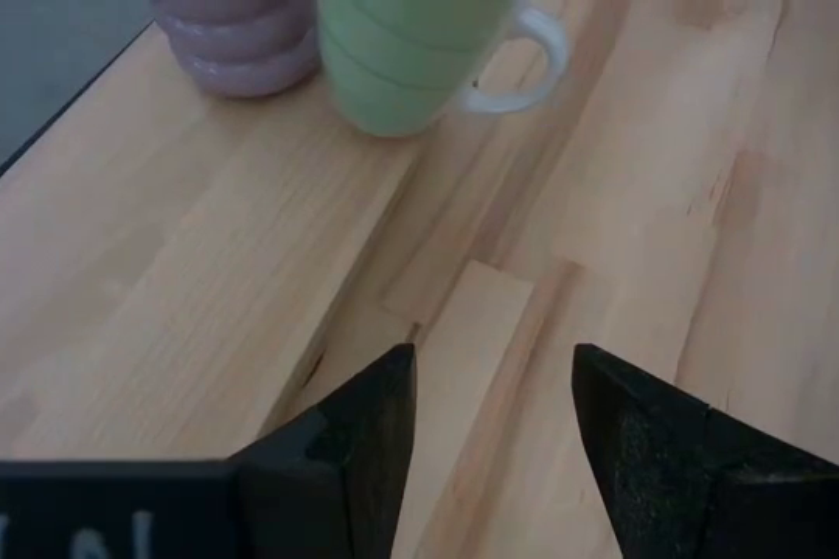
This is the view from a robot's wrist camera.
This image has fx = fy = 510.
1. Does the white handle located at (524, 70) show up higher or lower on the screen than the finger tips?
higher
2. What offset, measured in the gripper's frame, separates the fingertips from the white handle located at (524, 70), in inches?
right by 1.5 inches / up by 3.1 inches / forward by 12.1 inches
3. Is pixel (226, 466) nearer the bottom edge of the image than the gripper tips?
yes
